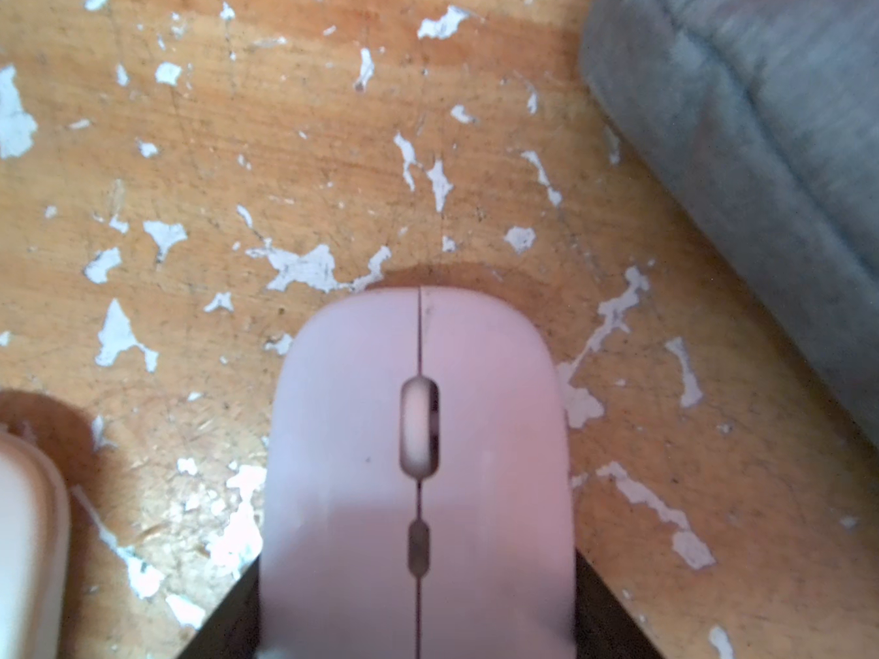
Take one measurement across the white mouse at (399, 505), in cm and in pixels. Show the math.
Real span ~ 4.9 cm
Opposite edges: (265, 505), (571, 505)
Span in pixels = 571 - 265 = 306 px
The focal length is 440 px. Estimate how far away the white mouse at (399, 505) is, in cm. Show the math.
Depth = focal length * real span / span in pixels = 440 * 4.9 / 306 = 7.0 cm
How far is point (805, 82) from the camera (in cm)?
6.6
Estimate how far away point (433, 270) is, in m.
0.100
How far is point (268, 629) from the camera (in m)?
0.067
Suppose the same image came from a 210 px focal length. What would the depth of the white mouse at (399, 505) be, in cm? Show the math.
Depth = focal length * real span / span in pixels = 210 * 4.9 / 306 = 3.4 cm
